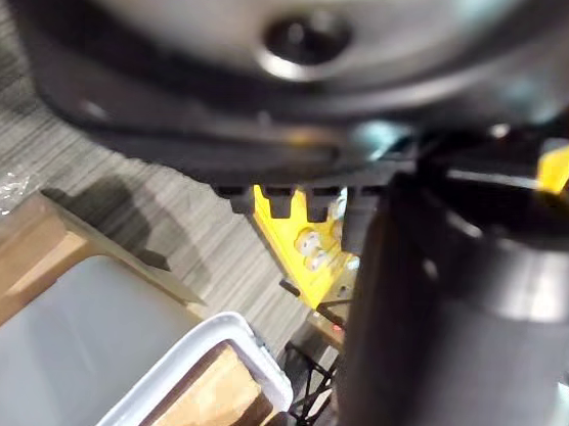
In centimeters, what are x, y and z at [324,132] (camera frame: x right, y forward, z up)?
(0.7, 5.2, 1.3)

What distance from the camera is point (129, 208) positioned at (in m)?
0.773

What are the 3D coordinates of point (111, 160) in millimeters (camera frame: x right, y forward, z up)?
(-379, 697, 112)

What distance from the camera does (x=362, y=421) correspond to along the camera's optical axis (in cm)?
6.0

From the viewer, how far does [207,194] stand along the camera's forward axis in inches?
37.50

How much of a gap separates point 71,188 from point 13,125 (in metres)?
0.148

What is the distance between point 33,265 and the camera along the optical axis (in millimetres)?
495

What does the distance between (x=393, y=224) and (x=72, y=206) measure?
30.67 inches

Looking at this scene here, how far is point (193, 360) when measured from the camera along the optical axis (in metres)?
0.328

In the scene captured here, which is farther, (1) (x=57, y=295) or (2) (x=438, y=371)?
(1) (x=57, y=295)

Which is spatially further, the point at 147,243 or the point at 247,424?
the point at 147,243

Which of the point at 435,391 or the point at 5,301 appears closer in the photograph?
the point at 435,391

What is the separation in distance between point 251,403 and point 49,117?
0.607 metres

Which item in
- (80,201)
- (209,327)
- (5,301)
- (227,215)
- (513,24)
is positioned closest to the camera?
(513,24)

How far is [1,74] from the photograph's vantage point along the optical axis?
0.514 meters

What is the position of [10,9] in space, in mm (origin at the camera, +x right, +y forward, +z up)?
(-38, 45, 28)

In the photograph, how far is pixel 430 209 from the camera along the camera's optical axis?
0.048 metres

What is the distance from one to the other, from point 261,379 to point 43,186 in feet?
1.843

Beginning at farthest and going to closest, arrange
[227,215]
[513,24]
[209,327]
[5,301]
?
[227,215]
[5,301]
[209,327]
[513,24]

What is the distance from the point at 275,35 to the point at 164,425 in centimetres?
40.8

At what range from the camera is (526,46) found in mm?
43

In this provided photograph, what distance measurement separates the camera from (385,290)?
5.5 cm

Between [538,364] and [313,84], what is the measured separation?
0.177ft
